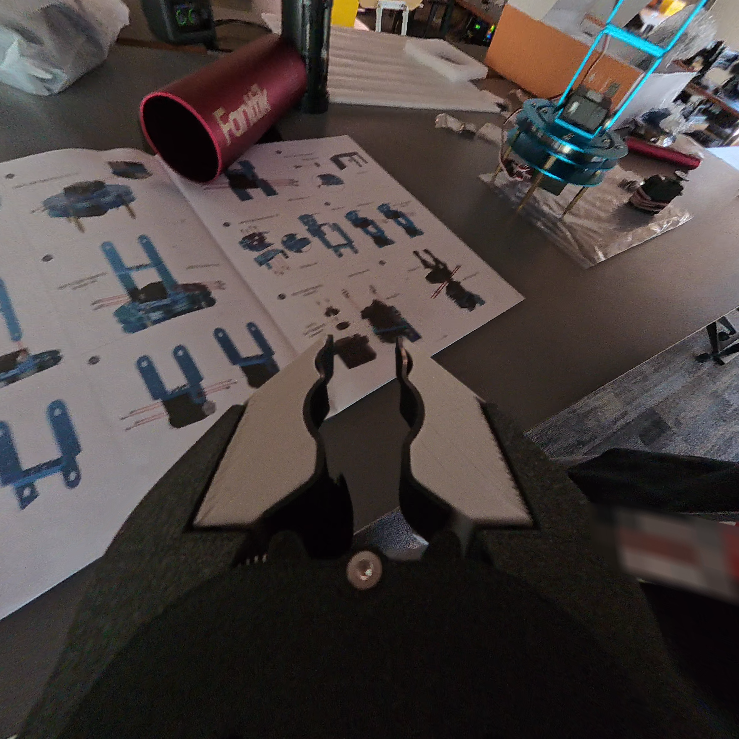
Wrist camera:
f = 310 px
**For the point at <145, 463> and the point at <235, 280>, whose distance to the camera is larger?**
The point at <235, 280>.

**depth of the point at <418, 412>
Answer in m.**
About 0.094 m.

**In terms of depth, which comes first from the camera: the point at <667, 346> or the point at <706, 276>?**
The point at <667, 346>.

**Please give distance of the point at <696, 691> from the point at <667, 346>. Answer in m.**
About 0.262 m.

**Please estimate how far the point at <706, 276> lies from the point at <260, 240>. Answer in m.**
About 0.525 m.

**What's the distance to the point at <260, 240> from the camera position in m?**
About 0.247 m.

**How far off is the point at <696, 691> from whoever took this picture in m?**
About 0.159 m.

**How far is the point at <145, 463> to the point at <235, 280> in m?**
About 0.130 m.

